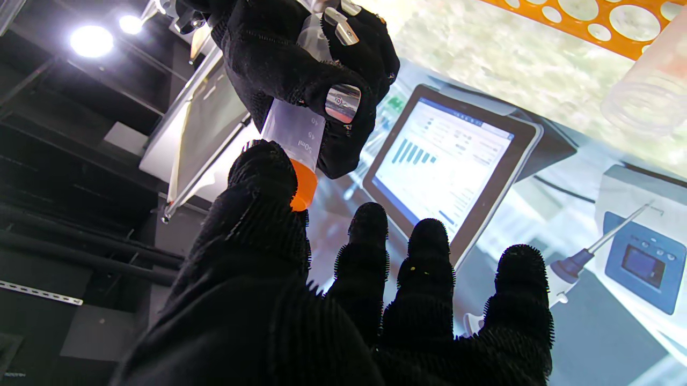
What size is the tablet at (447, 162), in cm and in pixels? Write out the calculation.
Physical size ~ 37.6 cm
Edge pixels: (405, 234), (480, 108)
Size in pixels = sqrt((480 - 405)**2 + (234 - 108)**2) = 147 px
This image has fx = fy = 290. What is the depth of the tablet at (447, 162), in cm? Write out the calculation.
Depth = focal length * physical size / size in pixels = 290 * 37.6 / 147 = 74.2 cm
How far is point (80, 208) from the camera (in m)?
3.081
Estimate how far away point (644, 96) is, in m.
0.131
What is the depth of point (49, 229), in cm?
243.8
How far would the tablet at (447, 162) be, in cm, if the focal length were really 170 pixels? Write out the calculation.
Depth = focal length * physical size / size in pixels = 170 * 37.6 / 147 = 43.5 cm
